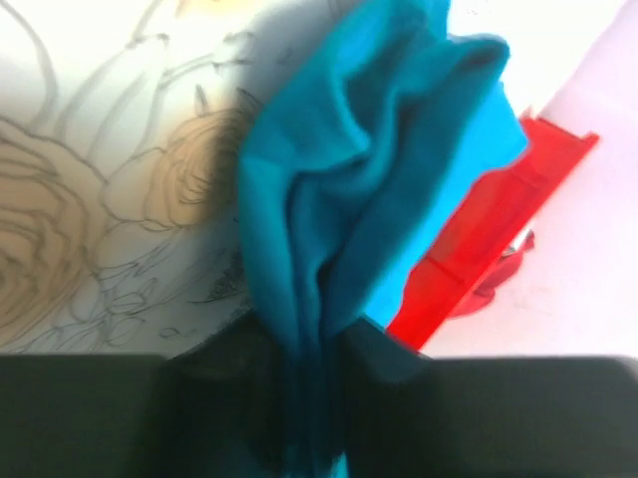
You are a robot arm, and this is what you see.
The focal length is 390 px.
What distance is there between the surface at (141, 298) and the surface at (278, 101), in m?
~0.051 metres.

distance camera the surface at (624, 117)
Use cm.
~60.1 centimetres.

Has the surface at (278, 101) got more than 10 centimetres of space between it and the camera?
Nope.

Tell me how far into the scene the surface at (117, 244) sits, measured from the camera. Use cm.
~6.8 centimetres.

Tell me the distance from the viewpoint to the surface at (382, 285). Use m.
~0.097 metres.

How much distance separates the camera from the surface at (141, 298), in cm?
~8.4 centimetres.

